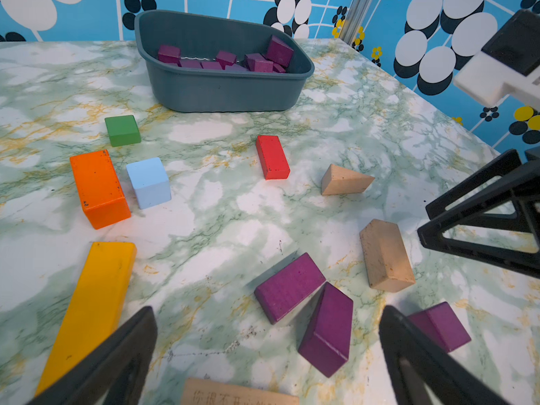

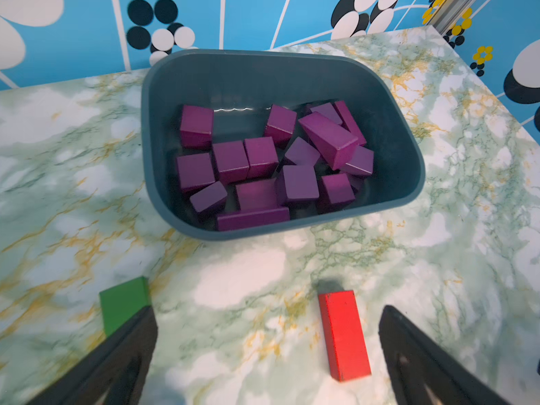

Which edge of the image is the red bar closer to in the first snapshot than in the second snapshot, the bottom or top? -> top
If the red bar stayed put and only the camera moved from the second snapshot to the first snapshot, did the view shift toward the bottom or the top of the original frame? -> the bottom
